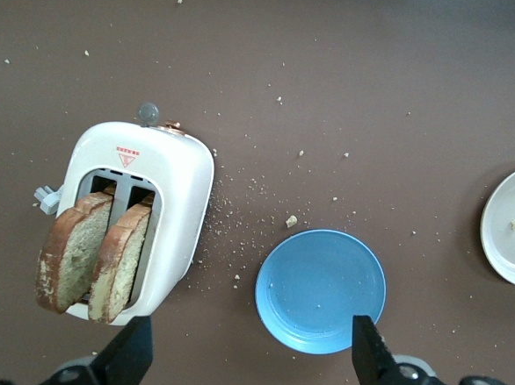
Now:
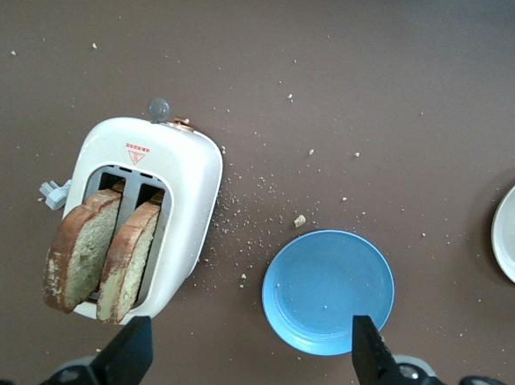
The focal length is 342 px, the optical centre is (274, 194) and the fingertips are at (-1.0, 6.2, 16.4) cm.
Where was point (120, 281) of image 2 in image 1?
[111, 281]
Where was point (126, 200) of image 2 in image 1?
[118, 202]
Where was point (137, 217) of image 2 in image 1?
[127, 218]
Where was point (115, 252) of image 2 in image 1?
[105, 252]
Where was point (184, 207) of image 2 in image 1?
[175, 208]
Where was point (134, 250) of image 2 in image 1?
[125, 251]
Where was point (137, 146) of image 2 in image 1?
[127, 150]
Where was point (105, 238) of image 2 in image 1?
[97, 239]
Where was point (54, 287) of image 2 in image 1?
[46, 287]
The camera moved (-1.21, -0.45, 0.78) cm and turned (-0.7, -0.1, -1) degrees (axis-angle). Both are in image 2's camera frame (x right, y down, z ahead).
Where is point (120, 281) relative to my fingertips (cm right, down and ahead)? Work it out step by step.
Match in image 1: (111, 281)
Lens distortion: small
Without the rotation = (111, 281) rotated by (0.7, 0.1, 1) degrees = (111, 274)
Disparity in x = 111 - 120 = -9 px, too small to triangulate
Depth by eye ≈ 28.2 cm
Right of the camera ≈ -12.8 cm
Down from the camera ≈ 7.3 cm
Offset = (right, down, depth) - fingertips = (-12.8, 7.3, 28.2) - (-1.0, 6.2, 16.4) = (-11.8, 1.1, 11.8) cm
Between the fingers? no
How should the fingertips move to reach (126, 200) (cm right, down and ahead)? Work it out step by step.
Match in image 1: (118, 202)
Lens distortion: small
Without the rotation = (118, 202) rotated by (0.7, 0.1, 1) degrees = (119, 195)
Disparity in x = 119 - 126 = -7 px, too small to triangulate
Depth by eye ≈ 35.1 cm
Right of the camera = (x - centre x) · depth / focal length = (126 - 274) · 35.1 / 342 = -15.2 cm
Down from the camera = (y - centre y) · depth / focal length = (200 - 194) · 35.1 / 342 = 0.6 cm
Offset = (right, down, depth) - fingertips = (-15.2, 0.6, 35.1) - (-1.0, 6.2, 16.4) = (-14.2, -5.6, 18.7) cm
Between the fingers? no
